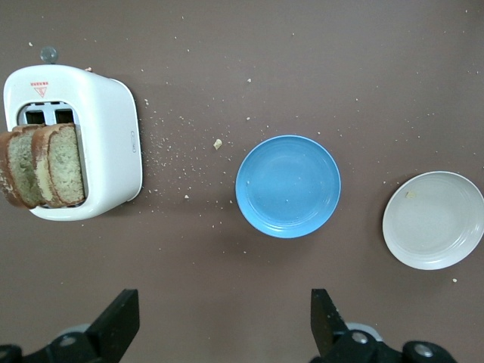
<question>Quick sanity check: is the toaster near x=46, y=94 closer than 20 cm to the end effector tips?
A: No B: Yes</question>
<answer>A</answer>
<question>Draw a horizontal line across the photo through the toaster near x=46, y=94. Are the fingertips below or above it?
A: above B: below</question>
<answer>B</answer>
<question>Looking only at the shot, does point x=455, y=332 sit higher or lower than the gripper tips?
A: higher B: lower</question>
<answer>B</answer>
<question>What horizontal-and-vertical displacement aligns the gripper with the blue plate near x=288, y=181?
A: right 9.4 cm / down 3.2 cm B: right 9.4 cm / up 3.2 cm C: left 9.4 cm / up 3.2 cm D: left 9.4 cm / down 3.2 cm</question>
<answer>B</answer>
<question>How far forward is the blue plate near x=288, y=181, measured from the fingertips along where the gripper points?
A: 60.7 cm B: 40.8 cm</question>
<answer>B</answer>
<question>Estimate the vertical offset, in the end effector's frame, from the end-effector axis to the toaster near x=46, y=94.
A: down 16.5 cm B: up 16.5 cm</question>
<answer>B</answer>
